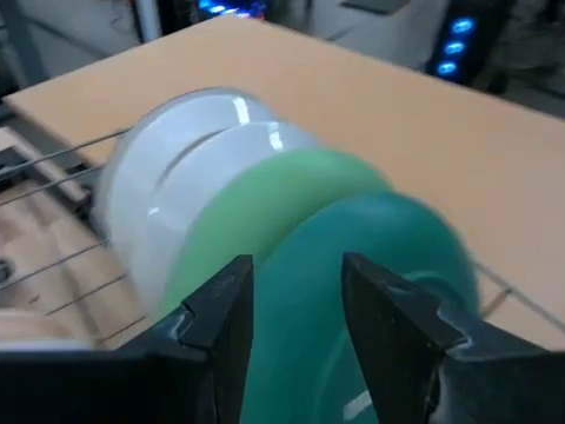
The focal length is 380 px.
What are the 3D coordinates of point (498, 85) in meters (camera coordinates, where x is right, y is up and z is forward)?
(1.259, 0.741, 2.292)

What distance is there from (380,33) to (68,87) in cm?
243.0

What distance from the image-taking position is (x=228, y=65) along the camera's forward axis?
37.17 inches

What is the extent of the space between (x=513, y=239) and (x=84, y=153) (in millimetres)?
712

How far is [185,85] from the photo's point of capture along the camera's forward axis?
861 mm

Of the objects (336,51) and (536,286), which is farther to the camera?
(336,51)

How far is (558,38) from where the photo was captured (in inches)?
102.66

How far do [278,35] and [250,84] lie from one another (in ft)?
0.99

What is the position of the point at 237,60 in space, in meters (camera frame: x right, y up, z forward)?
(-0.117, 0.386, 0.963)

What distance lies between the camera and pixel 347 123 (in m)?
0.78

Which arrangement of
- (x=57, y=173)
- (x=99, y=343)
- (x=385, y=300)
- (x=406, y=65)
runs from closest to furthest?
(x=385, y=300) → (x=99, y=343) → (x=57, y=173) → (x=406, y=65)

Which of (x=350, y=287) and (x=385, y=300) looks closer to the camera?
(x=385, y=300)

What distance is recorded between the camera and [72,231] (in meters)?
0.55

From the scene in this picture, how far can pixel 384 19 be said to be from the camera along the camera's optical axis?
2915 mm

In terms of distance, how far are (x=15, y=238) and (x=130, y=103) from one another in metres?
0.38

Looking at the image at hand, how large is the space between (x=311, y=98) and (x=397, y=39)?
2166 millimetres

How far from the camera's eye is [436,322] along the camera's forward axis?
67mm

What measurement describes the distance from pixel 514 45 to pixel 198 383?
310.4 centimetres

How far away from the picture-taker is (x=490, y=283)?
0.52 meters

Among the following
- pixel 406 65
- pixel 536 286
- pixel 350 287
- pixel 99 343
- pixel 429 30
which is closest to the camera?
pixel 350 287

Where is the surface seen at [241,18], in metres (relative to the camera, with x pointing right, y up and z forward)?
(-0.129, 0.608, 1.182)

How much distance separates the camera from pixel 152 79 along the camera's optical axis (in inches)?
34.46

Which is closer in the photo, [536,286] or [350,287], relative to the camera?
[350,287]
